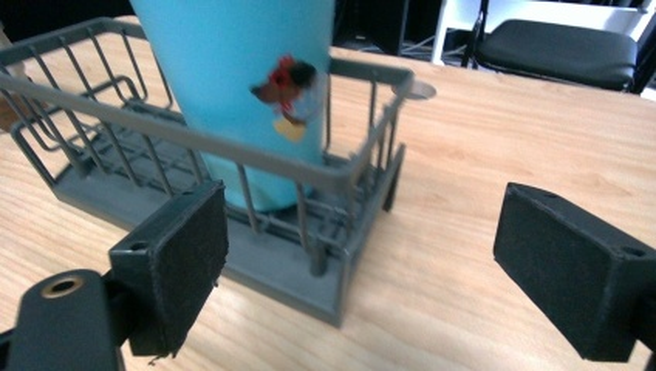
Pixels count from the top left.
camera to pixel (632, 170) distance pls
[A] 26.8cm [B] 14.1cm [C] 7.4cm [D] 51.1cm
[A] 26.8cm
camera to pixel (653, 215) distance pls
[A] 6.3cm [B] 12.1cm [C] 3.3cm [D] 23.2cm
[D] 23.2cm
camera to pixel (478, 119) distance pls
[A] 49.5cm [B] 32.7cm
[B] 32.7cm
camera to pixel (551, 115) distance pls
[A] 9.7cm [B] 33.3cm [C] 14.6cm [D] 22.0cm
[B] 33.3cm
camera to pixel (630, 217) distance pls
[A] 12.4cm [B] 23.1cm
[B] 23.1cm
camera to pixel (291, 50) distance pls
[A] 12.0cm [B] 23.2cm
[A] 12.0cm
